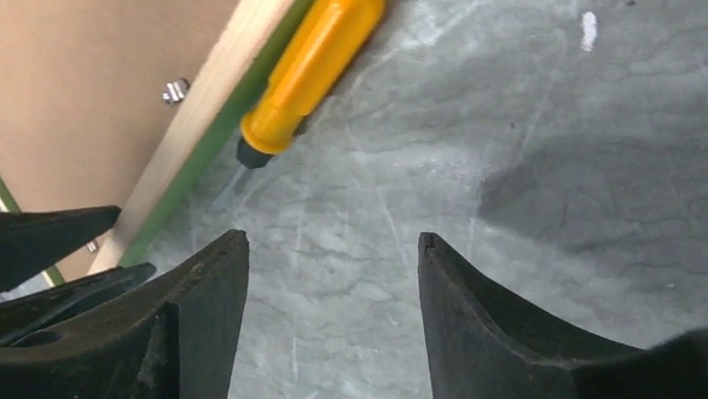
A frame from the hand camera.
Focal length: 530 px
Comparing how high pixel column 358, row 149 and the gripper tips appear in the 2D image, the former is higher.
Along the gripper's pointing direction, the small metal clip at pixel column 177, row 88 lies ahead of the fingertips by 3.2 inches.
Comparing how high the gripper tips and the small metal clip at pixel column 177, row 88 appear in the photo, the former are lower.
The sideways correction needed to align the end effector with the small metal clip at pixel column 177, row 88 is 2.6 inches to the left.
